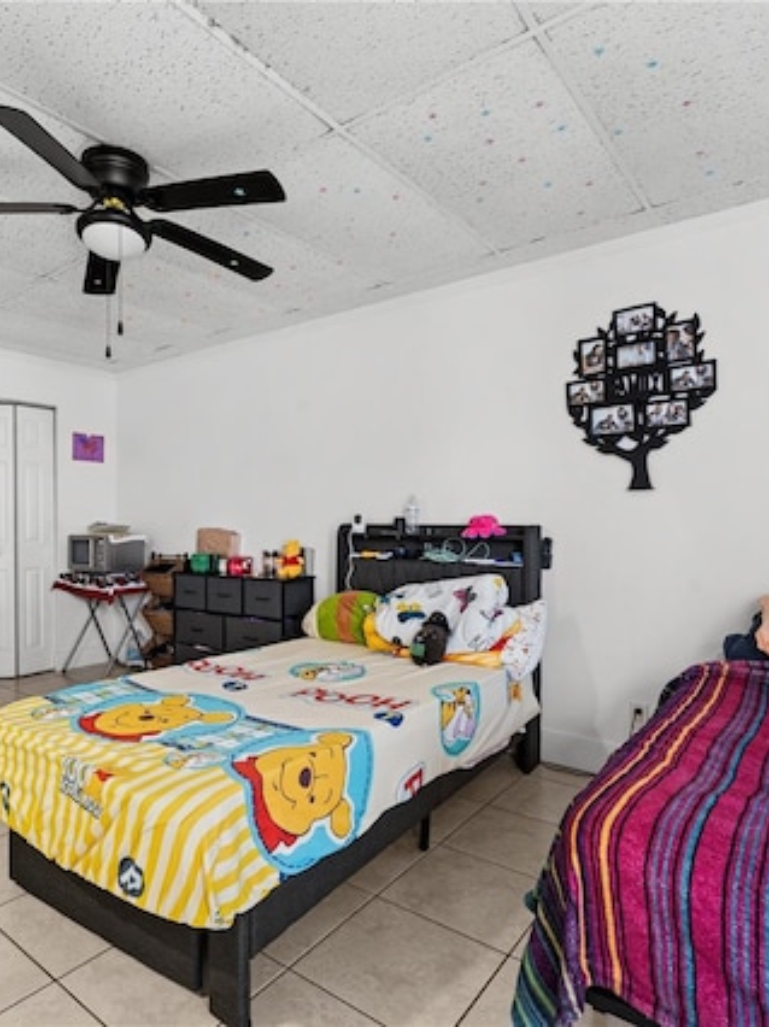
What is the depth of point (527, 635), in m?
3.127
